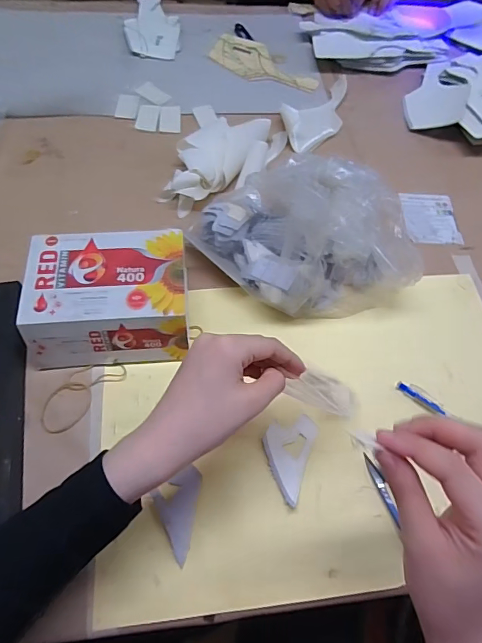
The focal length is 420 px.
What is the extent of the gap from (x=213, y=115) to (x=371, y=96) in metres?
0.267

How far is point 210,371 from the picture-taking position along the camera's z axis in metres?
0.292

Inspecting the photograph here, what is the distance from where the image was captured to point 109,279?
16.52 inches

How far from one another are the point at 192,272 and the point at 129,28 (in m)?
0.516

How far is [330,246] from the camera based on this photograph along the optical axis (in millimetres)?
425

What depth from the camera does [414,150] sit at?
0.632 metres

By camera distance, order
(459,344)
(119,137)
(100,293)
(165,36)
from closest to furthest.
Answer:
1. (100,293)
2. (459,344)
3. (119,137)
4. (165,36)

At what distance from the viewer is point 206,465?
398 millimetres

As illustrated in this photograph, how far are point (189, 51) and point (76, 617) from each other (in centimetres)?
78.8

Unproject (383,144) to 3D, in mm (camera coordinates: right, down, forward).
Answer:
(213, -265, 635)

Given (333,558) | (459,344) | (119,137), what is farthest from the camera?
(119,137)

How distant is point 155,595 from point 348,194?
1.315 feet

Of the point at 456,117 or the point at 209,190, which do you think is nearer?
the point at 209,190

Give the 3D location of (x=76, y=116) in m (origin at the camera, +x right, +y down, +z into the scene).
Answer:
(-0.239, -0.297, 0.614)

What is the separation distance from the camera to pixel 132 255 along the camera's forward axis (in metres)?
0.434

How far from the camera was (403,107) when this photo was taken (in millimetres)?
680

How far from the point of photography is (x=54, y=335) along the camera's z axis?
16.03 inches

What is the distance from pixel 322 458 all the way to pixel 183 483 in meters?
0.133

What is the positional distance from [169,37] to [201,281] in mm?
498

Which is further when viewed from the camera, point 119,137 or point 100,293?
point 119,137

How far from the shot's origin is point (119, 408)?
1.390ft

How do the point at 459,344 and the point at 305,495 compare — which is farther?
the point at 459,344

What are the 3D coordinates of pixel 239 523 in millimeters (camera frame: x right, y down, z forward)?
(-1, 181, 381)
